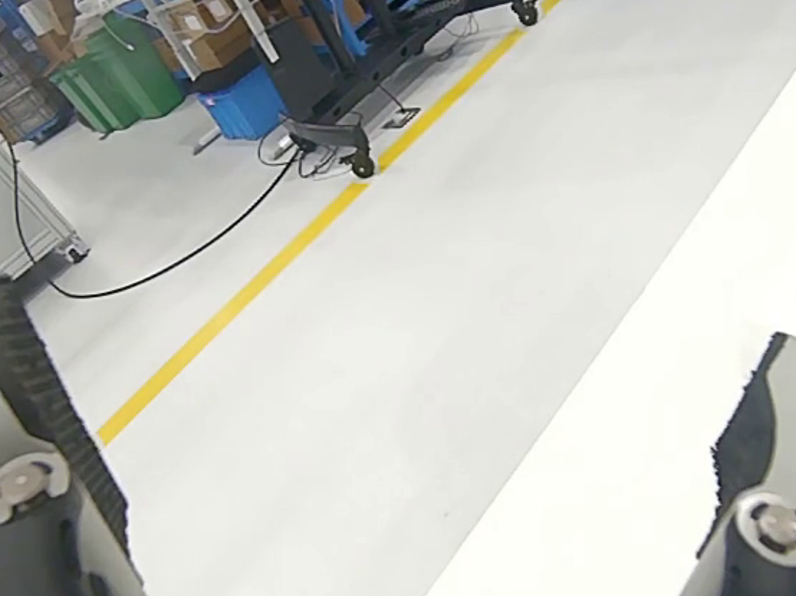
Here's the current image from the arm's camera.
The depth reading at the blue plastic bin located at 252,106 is 115 inches.
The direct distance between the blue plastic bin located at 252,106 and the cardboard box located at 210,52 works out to 12 inches.
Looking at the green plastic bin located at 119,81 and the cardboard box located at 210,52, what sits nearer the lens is the cardboard box.
